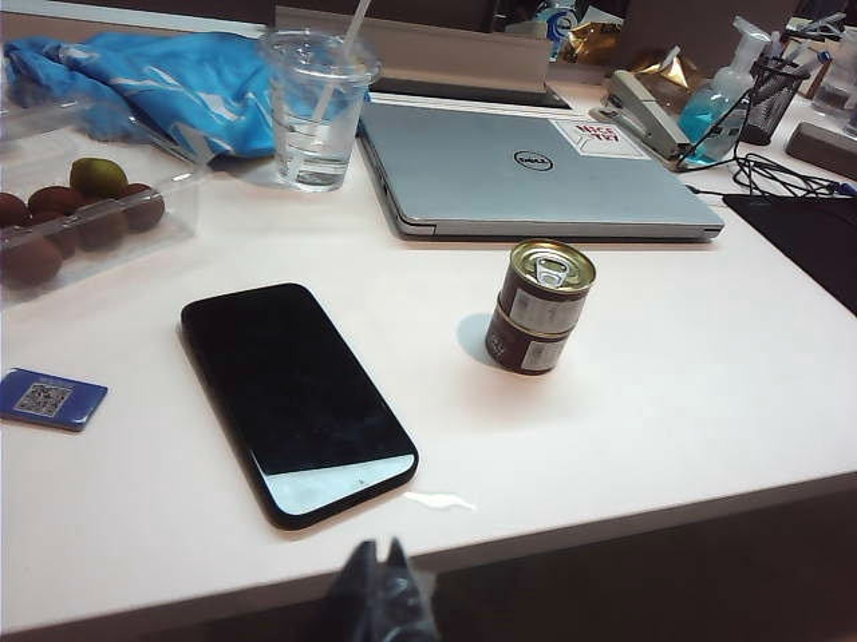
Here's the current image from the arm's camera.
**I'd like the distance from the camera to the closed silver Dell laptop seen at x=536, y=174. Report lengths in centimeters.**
58.8 cm.

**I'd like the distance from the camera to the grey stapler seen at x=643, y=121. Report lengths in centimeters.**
74.6 cm.

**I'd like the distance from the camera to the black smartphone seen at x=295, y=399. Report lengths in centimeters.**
33.5 cm.

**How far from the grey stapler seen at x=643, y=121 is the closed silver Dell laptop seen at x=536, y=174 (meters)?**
0.244 m.

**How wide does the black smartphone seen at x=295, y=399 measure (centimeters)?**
8.3 cm.

